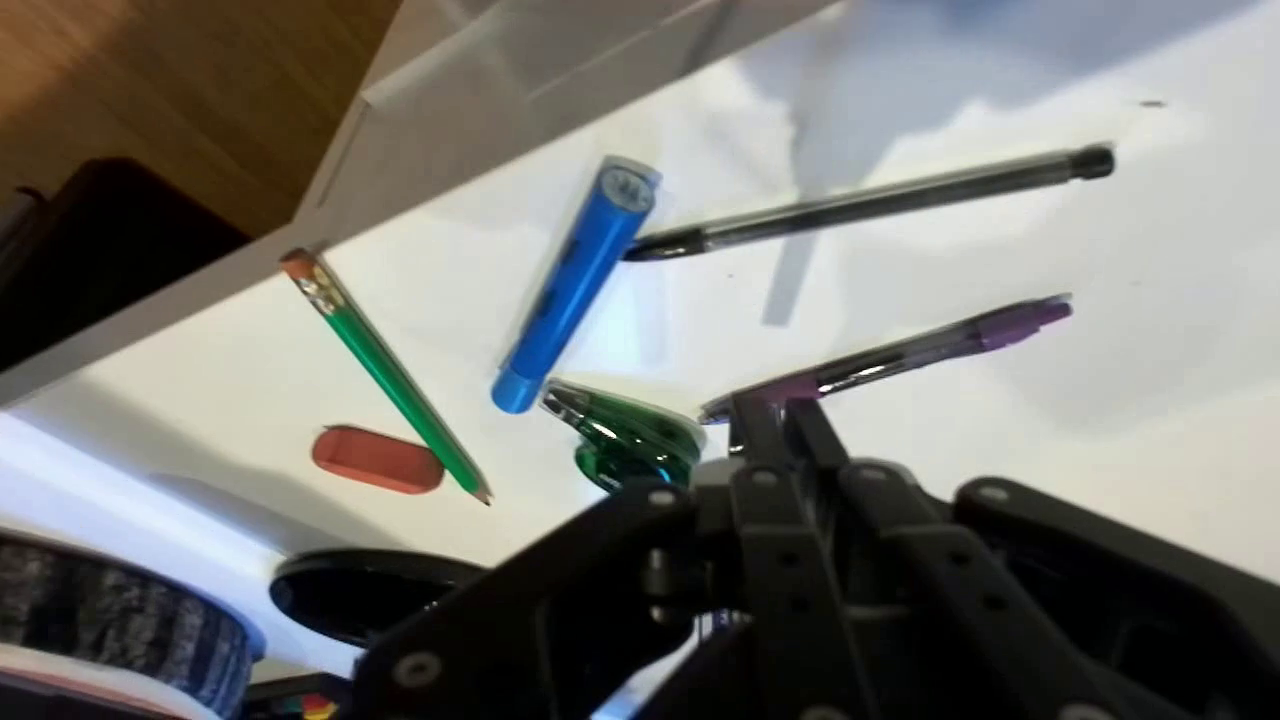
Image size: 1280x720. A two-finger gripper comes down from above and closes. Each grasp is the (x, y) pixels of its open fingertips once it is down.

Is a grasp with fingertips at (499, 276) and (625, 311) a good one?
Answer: Yes

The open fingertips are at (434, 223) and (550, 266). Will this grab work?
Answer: No

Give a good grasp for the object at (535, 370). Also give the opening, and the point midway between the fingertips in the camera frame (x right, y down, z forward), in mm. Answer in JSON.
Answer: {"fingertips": [[507, 278], [612, 313]], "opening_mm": 38, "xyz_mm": [-28, -23, 251]}

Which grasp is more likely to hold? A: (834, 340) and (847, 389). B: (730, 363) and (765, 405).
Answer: A

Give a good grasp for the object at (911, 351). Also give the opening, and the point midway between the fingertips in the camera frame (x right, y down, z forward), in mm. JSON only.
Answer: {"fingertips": [[906, 312], [938, 374]], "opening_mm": 41, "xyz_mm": [100, -7, 264]}

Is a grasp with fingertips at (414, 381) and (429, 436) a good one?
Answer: No

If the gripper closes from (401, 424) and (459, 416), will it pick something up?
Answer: Yes

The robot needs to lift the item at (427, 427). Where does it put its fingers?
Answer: [[380, 401], [446, 396]]

